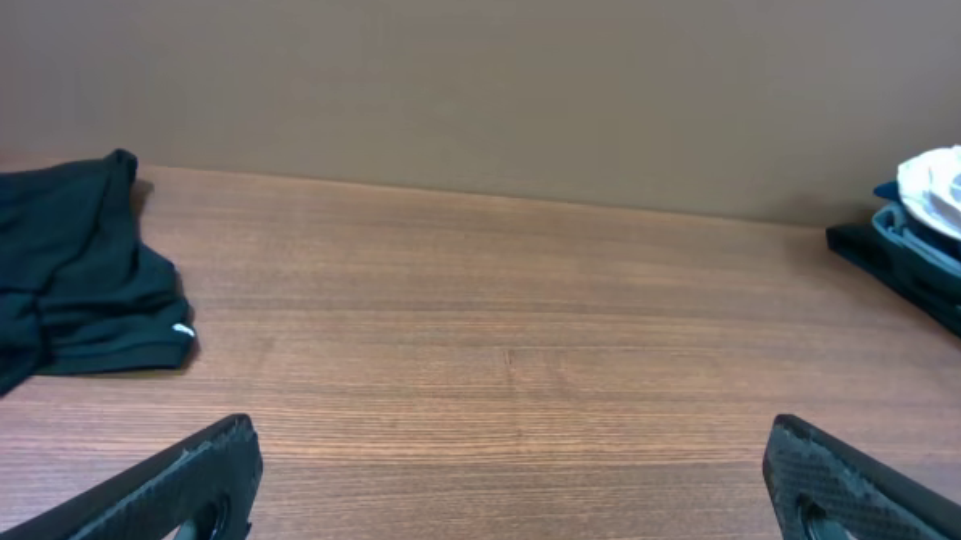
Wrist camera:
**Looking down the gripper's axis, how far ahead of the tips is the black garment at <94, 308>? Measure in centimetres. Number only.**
21

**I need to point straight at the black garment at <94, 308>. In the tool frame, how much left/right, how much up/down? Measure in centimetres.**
left by 27 and down by 10

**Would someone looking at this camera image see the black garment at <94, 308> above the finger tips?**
yes

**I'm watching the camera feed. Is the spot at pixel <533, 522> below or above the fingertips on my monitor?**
below

